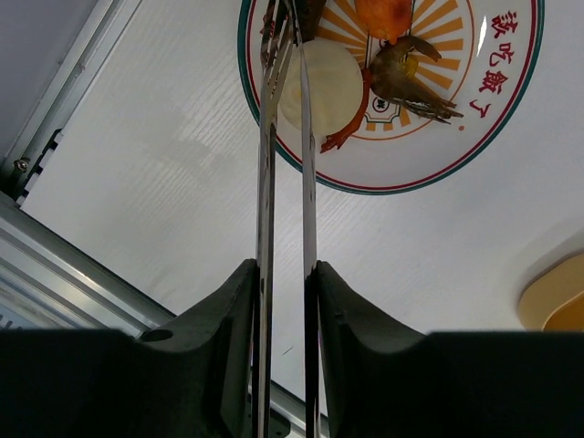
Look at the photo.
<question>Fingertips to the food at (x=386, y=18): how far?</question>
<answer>7.1 inches</answer>
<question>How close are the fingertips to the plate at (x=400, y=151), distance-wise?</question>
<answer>6.7 inches</answer>
